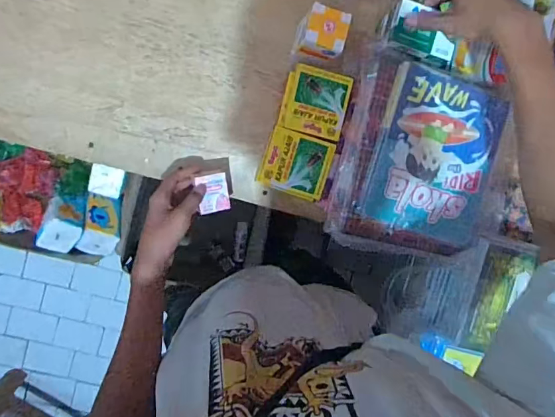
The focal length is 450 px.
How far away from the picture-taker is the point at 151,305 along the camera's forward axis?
0.553m

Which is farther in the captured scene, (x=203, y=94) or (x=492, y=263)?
(x=203, y=94)

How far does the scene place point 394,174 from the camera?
59.7 centimetres

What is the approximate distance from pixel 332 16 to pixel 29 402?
1.474m

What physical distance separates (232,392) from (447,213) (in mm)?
394

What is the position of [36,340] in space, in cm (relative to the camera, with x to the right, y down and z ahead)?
(-78.9, 43.0, 145.6)

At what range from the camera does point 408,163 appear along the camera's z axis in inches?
23.61

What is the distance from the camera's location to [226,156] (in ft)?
2.267

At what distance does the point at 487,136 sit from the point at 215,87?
1.303 feet

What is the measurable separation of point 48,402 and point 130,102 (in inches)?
48.66

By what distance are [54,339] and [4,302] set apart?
0.196 meters

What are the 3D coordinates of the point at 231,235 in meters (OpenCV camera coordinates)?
(-0.149, 0.086, 1.433)

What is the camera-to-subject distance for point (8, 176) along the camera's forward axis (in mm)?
1117

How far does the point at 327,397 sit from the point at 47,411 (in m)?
1.436

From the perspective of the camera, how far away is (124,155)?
2.211 feet

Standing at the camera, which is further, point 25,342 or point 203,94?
point 25,342

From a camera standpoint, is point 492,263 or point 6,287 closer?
point 492,263

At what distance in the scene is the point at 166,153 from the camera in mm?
679

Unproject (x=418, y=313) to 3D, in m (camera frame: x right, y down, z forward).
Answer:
(0.214, 0.158, 0.673)

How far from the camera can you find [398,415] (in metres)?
0.324

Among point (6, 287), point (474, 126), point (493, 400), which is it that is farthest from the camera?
point (6, 287)

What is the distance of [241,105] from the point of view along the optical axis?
2.252ft

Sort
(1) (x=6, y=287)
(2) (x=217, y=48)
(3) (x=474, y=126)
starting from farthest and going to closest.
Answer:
(1) (x=6, y=287) → (2) (x=217, y=48) → (3) (x=474, y=126)
